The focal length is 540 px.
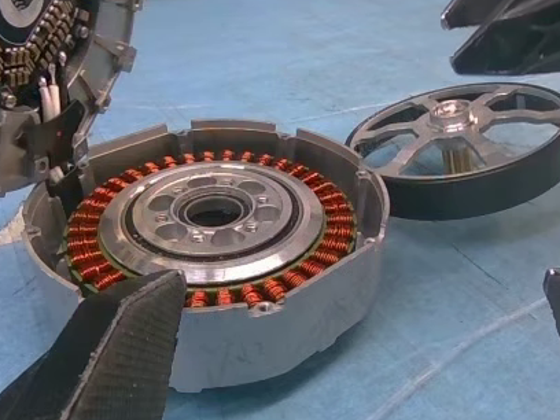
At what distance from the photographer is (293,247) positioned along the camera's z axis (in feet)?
0.451

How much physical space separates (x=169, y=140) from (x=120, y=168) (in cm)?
1.8

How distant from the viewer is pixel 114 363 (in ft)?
0.231

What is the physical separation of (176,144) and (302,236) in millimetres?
60

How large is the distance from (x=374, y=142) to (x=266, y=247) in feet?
0.325

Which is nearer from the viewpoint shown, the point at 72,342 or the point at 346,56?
the point at 72,342

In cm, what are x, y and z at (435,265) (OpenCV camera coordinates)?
(5.1, 1.8, 17.2)

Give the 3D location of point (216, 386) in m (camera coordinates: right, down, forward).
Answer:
(-0.015, 0.043, 0.128)

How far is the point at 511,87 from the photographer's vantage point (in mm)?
219

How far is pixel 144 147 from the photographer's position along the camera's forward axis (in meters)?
0.170

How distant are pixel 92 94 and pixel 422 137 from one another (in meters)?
0.119

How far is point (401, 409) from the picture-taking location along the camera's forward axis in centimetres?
12.6

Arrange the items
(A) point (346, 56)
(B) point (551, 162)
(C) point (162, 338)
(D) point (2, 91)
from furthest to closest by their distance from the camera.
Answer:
(A) point (346, 56) > (B) point (551, 162) > (D) point (2, 91) > (C) point (162, 338)

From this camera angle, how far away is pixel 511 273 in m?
0.168

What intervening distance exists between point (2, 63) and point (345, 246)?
8.9cm

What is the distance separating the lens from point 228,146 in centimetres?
18.2

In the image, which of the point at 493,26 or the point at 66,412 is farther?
the point at 493,26

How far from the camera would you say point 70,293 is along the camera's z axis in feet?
0.380

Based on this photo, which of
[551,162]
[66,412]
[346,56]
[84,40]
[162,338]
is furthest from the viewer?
[346,56]

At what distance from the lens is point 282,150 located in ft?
0.589

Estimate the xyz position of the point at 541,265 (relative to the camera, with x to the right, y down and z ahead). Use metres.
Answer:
(0.086, 0.018, 0.171)

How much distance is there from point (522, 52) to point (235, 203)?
0.094m

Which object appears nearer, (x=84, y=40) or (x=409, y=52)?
(x=84, y=40)
